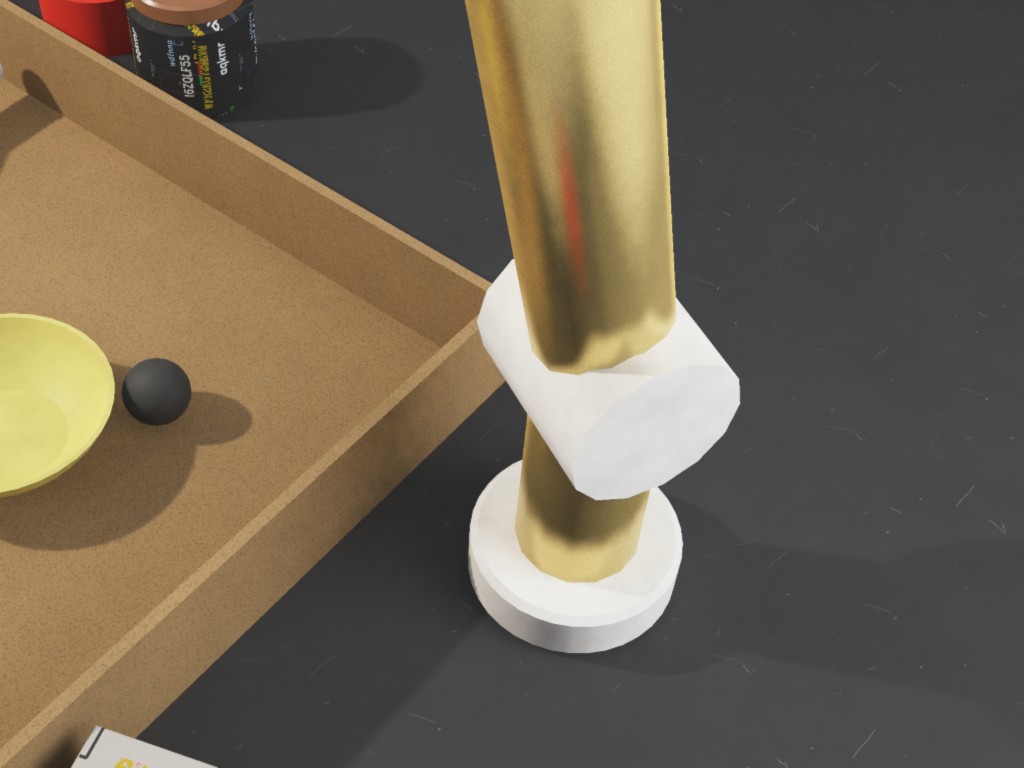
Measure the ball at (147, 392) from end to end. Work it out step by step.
Real span ≈ 3.8 cm
Edge pixels: (122, 392), (190, 392)
Span in pixels = 190 − 122 = 68 px
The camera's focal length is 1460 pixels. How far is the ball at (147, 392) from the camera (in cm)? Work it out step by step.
Distance from the camera = focal length × real span ÷ span in pixels = 1460 × 3.8 ÷ 68 = 81.6 cm
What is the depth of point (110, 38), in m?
1.081
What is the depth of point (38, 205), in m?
0.979
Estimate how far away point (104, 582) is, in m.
0.792
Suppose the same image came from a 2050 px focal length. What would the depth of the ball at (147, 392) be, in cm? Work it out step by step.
Distance from the camera = focal length × real span ÷ span in pixels = 2050 × 3.8 ÷ 68 = 114.6 cm
